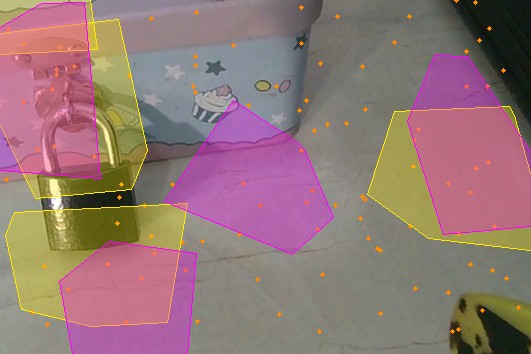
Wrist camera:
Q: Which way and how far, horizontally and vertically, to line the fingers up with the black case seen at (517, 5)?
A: Right 11.5 cm, then up 3.9 cm.
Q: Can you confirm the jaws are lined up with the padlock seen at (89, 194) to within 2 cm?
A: No.
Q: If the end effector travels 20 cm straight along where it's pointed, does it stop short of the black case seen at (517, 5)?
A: No.
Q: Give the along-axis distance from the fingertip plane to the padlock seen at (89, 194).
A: 6.8 cm.
